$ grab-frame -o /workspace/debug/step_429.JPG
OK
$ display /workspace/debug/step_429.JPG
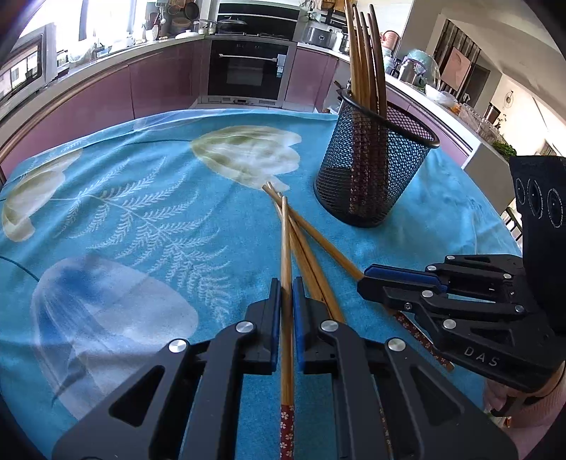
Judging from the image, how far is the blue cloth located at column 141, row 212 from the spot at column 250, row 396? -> approx 155 mm
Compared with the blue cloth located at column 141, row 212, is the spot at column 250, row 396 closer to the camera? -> yes
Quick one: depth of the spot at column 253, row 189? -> The spot at column 253, row 189 sits about 192 mm away.
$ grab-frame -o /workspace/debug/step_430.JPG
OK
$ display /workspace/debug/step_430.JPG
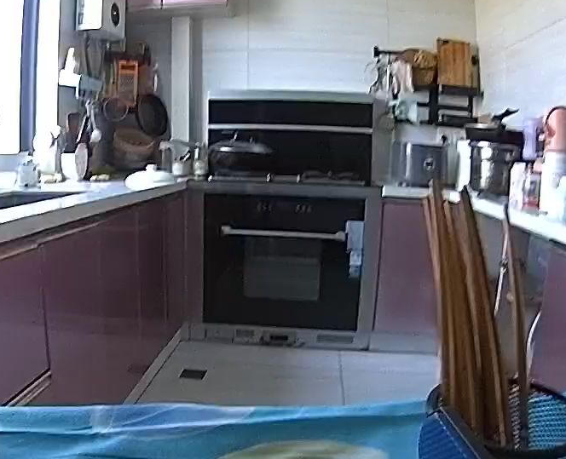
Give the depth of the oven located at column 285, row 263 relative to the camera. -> 2493 mm.
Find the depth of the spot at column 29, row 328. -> About 1032 mm.
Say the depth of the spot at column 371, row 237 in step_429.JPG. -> 185 mm or so.
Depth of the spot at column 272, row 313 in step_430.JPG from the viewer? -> I'd estimate 2545 mm.
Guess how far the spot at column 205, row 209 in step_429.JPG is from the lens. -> The camera is 167 mm from the spot at column 205, row 209 in step_429.JPG.
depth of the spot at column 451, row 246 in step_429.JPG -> It's 202 mm away.
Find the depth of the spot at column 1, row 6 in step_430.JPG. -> Depth: 1945 mm.
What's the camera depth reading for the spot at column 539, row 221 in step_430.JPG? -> About 1378 mm from the camera.
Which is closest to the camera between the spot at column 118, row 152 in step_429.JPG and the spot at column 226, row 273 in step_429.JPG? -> The spot at column 226, row 273 in step_429.JPG, by the look of it.
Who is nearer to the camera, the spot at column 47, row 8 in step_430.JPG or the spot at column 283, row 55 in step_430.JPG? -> The spot at column 47, row 8 in step_430.JPG, I think.
